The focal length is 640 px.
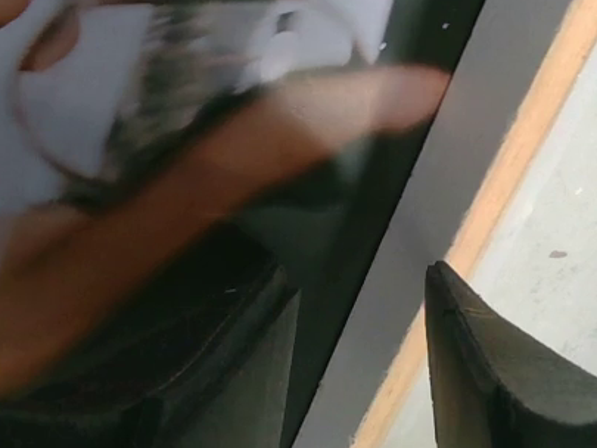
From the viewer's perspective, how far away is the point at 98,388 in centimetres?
7.7

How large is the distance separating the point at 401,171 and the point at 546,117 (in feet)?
0.122

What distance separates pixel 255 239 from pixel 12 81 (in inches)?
2.45

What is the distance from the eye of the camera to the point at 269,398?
0.403 ft

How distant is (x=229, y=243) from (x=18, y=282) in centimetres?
4.1

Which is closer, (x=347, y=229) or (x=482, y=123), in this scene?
(x=482, y=123)

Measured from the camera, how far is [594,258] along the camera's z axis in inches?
9.92

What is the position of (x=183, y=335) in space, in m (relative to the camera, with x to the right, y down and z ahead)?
(-0.017, 0.017, 0.099)

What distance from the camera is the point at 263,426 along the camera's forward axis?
0.117m

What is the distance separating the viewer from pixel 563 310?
0.886ft

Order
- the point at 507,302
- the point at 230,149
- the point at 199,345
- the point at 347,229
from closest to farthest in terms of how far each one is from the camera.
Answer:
the point at 199,345, the point at 230,149, the point at 347,229, the point at 507,302

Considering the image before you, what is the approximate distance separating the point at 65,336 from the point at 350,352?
0.266 ft

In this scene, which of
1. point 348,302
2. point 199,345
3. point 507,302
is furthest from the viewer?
point 507,302

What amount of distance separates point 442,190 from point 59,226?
0.275ft

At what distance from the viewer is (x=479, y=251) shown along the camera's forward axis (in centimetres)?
15.8

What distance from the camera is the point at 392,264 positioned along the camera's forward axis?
0.549 ft

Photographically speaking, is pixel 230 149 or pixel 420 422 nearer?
pixel 230 149

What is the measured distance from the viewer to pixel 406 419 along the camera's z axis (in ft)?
0.818

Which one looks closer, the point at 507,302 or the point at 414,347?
the point at 414,347

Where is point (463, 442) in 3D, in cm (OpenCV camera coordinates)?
(2.0, 2.7, 7.7)

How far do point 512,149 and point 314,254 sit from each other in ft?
0.177

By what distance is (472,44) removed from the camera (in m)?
0.138

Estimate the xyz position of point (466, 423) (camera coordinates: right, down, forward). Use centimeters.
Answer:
(2.0, 2.4, 7.5)
